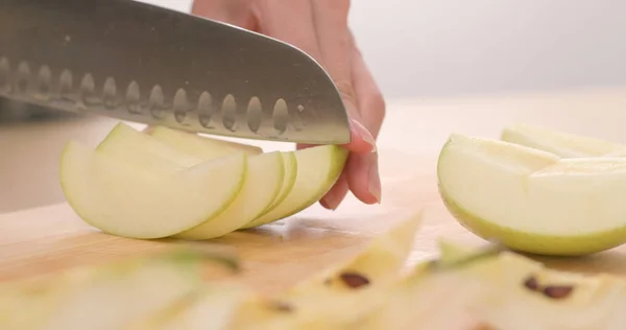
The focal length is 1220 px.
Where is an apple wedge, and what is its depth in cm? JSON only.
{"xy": [146, 191], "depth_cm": 45.3}
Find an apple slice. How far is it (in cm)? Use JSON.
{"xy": [177, 160], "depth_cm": 48.5}
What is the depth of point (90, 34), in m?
0.481
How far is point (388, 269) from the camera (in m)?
0.353
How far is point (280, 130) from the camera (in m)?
0.466
